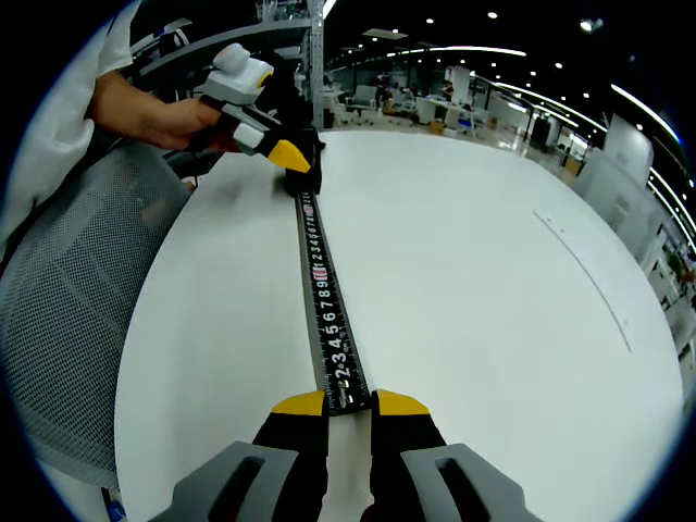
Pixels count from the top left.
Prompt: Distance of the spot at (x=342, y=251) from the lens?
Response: Looks like 21.2 centimetres.

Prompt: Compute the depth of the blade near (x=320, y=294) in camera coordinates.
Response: Around 17.0 centimetres.

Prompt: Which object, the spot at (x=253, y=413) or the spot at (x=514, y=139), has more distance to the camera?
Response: My answer is the spot at (x=514, y=139).

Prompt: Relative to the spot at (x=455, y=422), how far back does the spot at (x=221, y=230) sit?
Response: The spot at (x=221, y=230) is farther by 12.6 centimetres.

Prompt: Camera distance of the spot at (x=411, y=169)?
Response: Depth: 36.0 centimetres.

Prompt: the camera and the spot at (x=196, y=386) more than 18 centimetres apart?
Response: no

